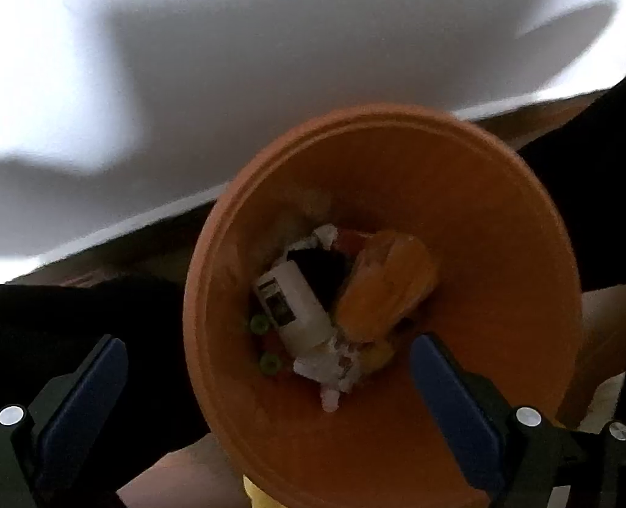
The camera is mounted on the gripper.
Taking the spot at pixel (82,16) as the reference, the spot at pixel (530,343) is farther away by 13.2 cm.
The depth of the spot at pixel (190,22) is 12.6 cm.
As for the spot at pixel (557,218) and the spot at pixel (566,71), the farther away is the spot at pixel (566,71).
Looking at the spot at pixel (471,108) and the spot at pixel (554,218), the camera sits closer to the spot at pixel (554,218).
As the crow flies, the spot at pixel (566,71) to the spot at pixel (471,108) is 13.4 cm.
